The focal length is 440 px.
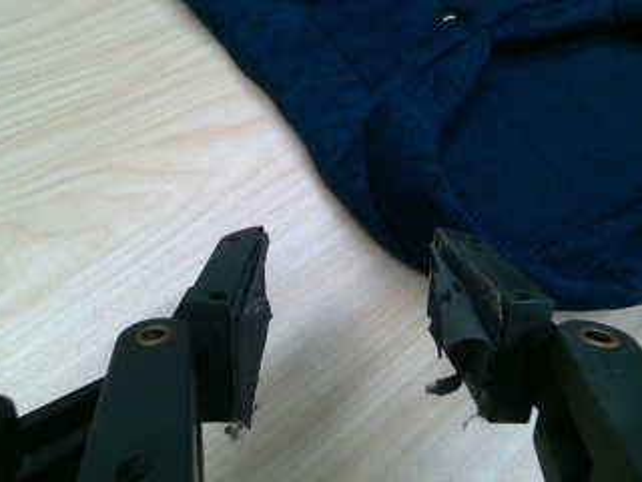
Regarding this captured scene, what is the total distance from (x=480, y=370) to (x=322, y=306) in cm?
6.5

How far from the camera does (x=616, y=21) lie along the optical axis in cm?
21.4

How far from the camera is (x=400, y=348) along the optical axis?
0.131 metres

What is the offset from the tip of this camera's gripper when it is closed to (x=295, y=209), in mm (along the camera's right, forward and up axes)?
(-16, 39, 18)

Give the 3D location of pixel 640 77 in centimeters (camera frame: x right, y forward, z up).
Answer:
(15.2, 20.9, 7.8)

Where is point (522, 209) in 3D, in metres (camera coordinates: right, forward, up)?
(0.073, 0.160, 0.011)

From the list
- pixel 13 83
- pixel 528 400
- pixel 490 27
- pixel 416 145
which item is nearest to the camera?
pixel 528 400

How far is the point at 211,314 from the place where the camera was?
71 millimetres

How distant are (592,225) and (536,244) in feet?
0.083

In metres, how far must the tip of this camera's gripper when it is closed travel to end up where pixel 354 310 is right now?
0.027

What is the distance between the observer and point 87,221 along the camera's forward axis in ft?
0.465

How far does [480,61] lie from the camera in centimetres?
18.5

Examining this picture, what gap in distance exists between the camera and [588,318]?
0.142 metres

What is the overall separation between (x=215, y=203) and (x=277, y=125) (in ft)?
0.145

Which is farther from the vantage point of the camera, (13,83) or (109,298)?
(13,83)

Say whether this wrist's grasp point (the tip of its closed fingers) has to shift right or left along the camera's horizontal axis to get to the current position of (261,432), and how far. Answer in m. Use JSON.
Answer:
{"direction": "left", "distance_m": 0.023}

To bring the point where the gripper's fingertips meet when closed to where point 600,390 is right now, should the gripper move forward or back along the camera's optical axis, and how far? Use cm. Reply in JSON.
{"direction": "back", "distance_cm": 5.7}

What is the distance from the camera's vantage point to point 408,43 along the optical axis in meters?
0.188

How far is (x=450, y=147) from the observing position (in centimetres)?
16.9

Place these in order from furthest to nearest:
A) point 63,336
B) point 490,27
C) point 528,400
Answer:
point 490,27
point 63,336
point 528,400

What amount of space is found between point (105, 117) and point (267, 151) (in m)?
0.065

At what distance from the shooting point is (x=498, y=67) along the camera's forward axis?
197mm

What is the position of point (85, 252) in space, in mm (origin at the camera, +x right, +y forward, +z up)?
(-75, 136, -4)

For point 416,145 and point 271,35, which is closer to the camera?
point 416,145

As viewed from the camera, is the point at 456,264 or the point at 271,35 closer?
the point at 456,264

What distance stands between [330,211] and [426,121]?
0.154 ft

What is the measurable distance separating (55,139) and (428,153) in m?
0.135
